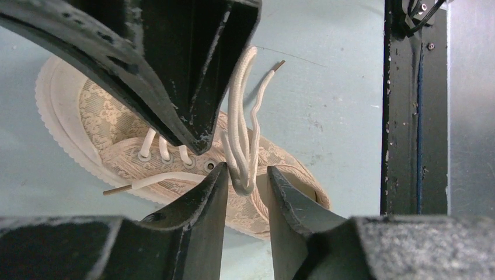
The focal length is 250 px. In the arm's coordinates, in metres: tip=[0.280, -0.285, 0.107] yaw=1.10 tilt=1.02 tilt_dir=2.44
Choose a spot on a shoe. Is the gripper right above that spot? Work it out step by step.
Shoe: at (104, 136)
Where the gripper would land: (245, 170)
Error right in the image ≈ -0.083 m
Error up in the image ≈ 0.023 m
Image right, in the arm's axes = (cos(yaw), sin(yaw)) = (cos(1.10), sin(1.10)) = (0.454, 0.891)
Image up, in the arm's axes = (-sin(yaw), cos(yaw)) = (-0.891, 0.454)
Move = error right × image right + error up × image up = -0.083 × (0.454, 0.891) + 0.023 × (-0.891, 0.454) = (-0.058, -0.064) m
Goal = tip + move = (0.280, -0.285) + (-0.058, -0.064) = (0.222, -0.349) m
Distance to move = √((-0.058)² + (-0.064)²) = 0.086 m
Lined up (within 0.02 m)? 0.086 ≥ 0.02, so no
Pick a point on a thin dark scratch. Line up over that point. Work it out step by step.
Thin dark scratch: at (263, 48)
Where the gripper would land: (245, 170)
Error right in the image ≈ 0.056 m
Error up in the image ≈ 0.130 m
Image right, in the arm's axes = (cos(yaw), sin(yaw)) = (cos(1.10), sin(1.10)) = (0.454, 0.891)
Image up, in the arm's axes = (-sin(yaw), cos(yaw)) = (-0.891, 0.454)
Move = error right × image right + error up × image up = 0.056 × (0.454, 0.891) + 0.130 × (-0.891, 0.454) = (-0.090, 0.109) m
Goal = tip + move = (0.280, -0.285) + (-0.090, 0.109) = (0.190, -0.176) m
Distance to move = √((-0.090)² + 0.109²) = 0.141 m
Already lined up (within 0.02 m)? 0.141 ≥ 0.02, so no
